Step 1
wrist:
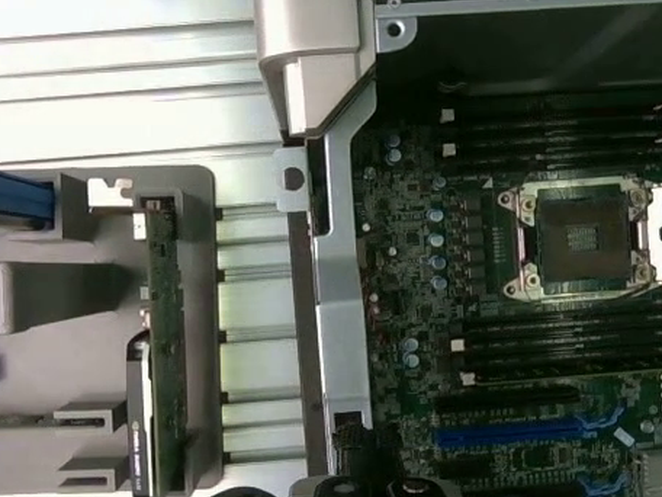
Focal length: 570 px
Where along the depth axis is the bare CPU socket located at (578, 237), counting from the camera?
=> 351 mm.
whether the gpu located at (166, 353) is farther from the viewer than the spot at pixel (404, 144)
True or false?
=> False.
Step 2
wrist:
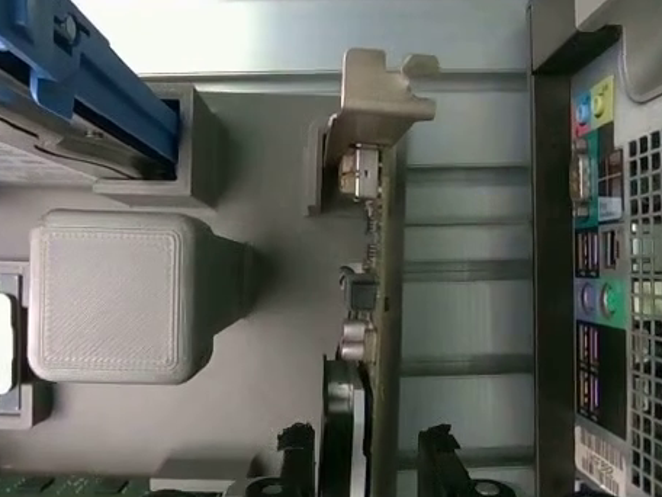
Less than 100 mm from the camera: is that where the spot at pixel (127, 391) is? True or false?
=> False.
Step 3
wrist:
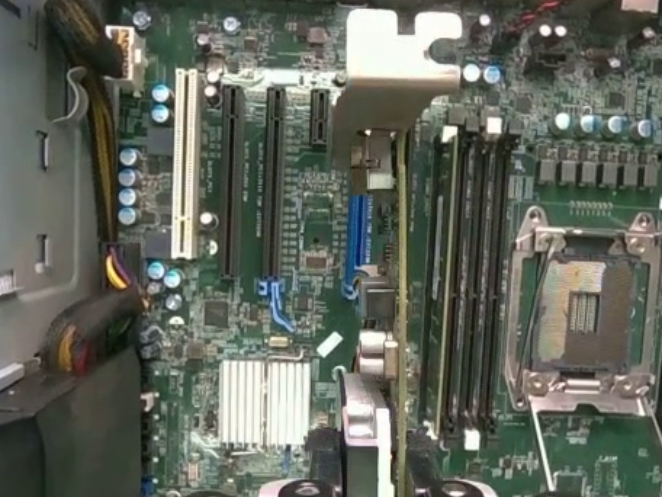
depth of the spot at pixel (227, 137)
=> 271 mm.
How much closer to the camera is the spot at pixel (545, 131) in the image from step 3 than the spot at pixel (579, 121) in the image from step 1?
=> 73 mm.
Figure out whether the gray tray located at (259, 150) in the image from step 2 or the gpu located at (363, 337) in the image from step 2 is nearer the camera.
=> The gpu.
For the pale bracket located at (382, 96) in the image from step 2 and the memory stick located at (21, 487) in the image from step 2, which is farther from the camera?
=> The memory stick.
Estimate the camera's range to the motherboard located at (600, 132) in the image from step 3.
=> 281 mm.
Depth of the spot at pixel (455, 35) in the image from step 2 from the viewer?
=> 241 mm.
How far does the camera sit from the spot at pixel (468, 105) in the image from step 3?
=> 278 mm.
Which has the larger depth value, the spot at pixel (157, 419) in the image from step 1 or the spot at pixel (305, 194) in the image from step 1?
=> The spot at pixel (157, 419) in the image from step 1.
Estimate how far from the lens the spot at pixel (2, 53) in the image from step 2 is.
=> 96 mm.
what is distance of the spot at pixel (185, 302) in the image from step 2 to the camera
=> 93 mm.
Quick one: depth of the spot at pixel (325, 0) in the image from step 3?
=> 273 mm.
